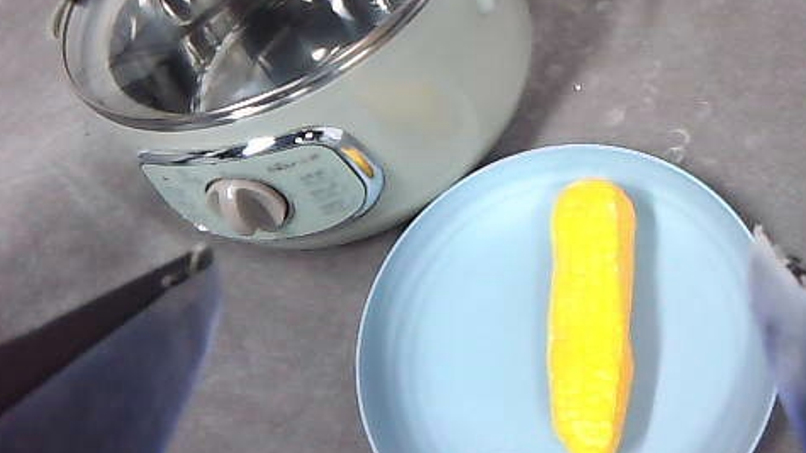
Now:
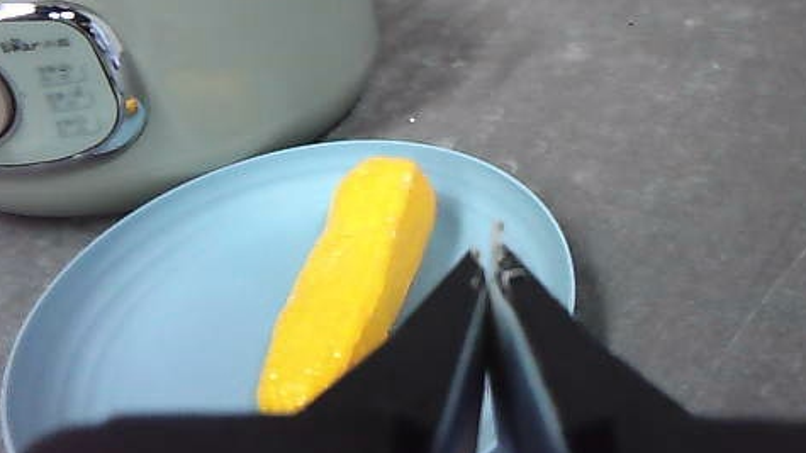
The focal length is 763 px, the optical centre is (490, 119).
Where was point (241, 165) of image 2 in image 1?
[459, 187]
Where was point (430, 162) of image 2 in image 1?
[616, 163]
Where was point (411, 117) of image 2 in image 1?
[576, 85]
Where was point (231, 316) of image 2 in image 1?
[495, 327]
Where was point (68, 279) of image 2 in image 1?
[369, 321]
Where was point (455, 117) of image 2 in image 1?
[617, 78]
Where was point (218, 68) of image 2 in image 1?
[427, 127]
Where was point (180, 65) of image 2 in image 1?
[400, 137]
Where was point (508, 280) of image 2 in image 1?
on the gripper
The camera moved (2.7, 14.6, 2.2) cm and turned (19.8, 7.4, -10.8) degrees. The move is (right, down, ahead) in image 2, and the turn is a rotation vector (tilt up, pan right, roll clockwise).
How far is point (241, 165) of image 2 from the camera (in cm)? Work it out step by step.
In image 1: (459, 187)
Lens distortion: small
With the camera's turn undone = (459, 187) rotated by (-19.8, -7.4, 10.8) degrees = (310, 457)
Parallax in y = 457 - 165 = 292 px
Pixels from centre = 457 - 119 = 338 px
Depth = (focal length * move down - pixels from centre * move ahead) / parallax = (763 * 14.6 - 338 * 2.2) / 292 = (11139.8 - 743.6) / 292 = 10396.2 / 292 = 35.6 cm
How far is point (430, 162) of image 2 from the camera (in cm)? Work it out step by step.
In image 1: (616, 163)
Lens distortion: small
With the camera's turn undone = (616, 163) rotated by (-19.8, -7.4, 10.8) degrees = (485, 457)
Parallax in y = 457 - 162 = 295 px
Pixels from centre = 457 - 119 = 338 px
Depth = (focal length * move down - pixels from centre * move ahead) / parallax = (763 * 14.6 - 338 * 2.2) / 295 = (11139.8 - 743.6) / 295 = 10396.2 / 295 = 35.2 cm
